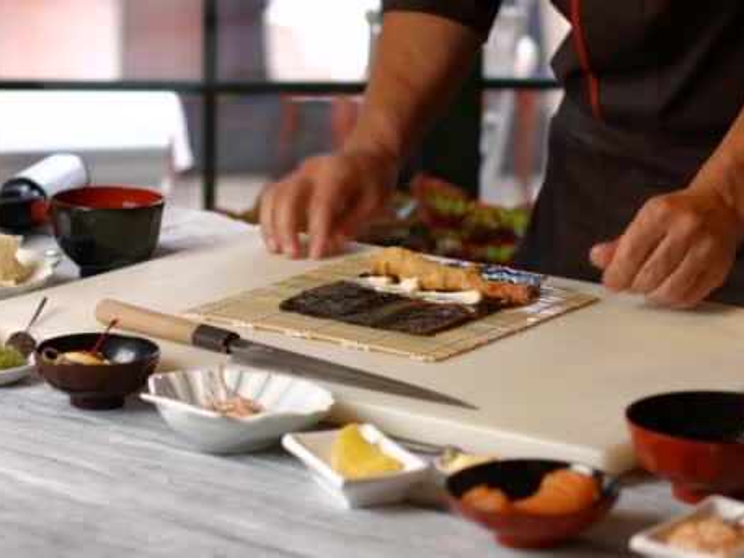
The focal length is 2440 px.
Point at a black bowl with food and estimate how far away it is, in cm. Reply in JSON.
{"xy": [93, 372], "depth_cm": 172.8}
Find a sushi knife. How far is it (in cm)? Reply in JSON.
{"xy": [260, 351], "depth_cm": 182.1}
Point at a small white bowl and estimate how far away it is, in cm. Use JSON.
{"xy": [245, 429], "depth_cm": 165.1}
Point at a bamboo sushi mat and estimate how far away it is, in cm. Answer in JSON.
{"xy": [371, 338], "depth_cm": 191.1}
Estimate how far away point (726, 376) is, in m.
1.865
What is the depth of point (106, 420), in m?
1.748
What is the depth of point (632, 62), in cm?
235.5
